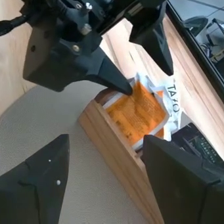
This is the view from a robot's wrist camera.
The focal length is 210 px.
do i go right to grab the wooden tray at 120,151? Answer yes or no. Yes.
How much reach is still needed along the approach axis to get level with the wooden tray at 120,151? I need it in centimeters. 12 centimeters.
